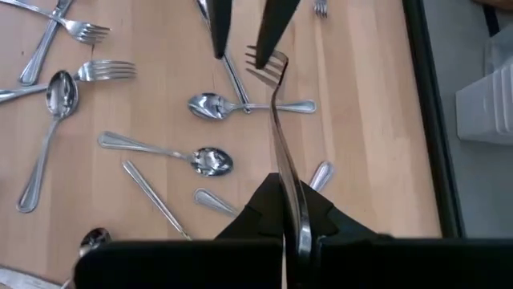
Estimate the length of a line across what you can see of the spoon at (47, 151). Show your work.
Actual size ≈ 17.4 cm
Edge pixels: (33, 209), (68, 73)
Size in the image = √((68 − 33)² + (209 − 73)²) = 140 px
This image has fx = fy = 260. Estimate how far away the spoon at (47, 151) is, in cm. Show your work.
Depth = focal length × actual size / size in the image = 260 × 17.4 / 140 = 32.3 cm
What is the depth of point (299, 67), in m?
0.392
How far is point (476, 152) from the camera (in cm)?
136.5
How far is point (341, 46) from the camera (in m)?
0.406
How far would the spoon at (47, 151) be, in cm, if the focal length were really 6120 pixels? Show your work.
Depth = focal length × actual size / size in the image = 6120 × 17.4 / 140 = 760.6 cm
